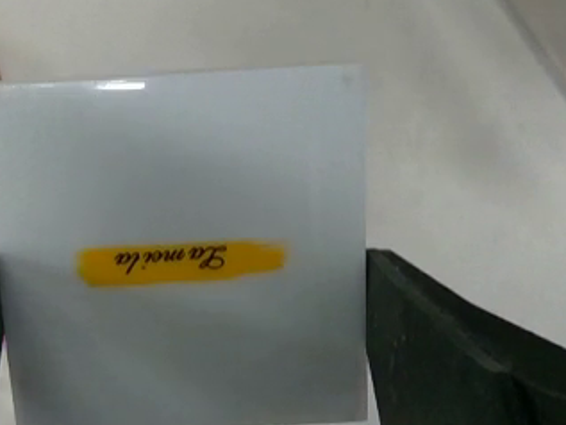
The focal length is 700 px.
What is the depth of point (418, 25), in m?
0.330
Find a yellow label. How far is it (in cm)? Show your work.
Location: (206, 259)
Edge pixels: (79, 268), (284, 257)
Size in the image = sqrt((284 - 79)^2 + (268 - 257)^2) = 205 px
Actual size ≈ 4.1 cm
Distance = focal length * actual size / size in the image = 700 * 4.1 / 205 = 14.0 cm
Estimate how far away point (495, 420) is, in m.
0.079
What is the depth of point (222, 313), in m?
0.142
